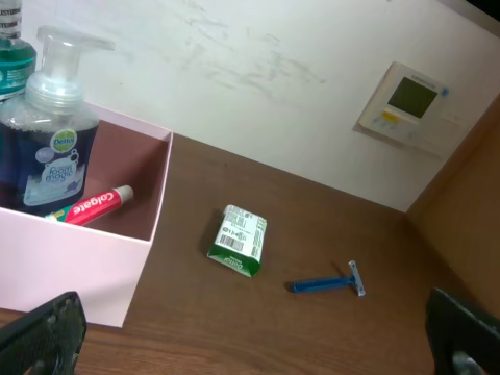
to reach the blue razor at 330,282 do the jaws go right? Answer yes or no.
Yes

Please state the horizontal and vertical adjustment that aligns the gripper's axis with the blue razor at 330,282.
Shift 10cm to the right and 21cm down.

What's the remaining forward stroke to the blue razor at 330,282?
Something like 26cm.

